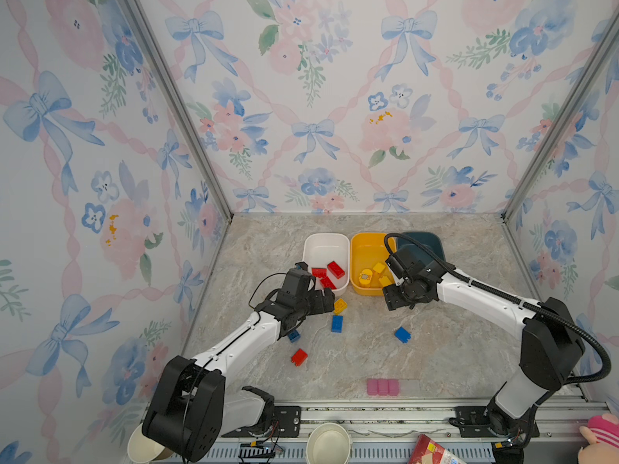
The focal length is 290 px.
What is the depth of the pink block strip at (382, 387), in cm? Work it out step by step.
True size ~ 9.1 cm
Endpoints: (366, 387), (399, 387)
Size in the image = 399 - 366 = 33 px
Distance = focal length * true size / size in the image = 290 * 9.1 / 33 = 80.0 cm
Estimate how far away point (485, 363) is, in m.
0.856
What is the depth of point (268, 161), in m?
1.073
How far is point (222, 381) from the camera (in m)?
0.428
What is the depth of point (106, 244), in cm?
63.0
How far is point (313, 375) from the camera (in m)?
0.831
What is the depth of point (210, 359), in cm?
46.1
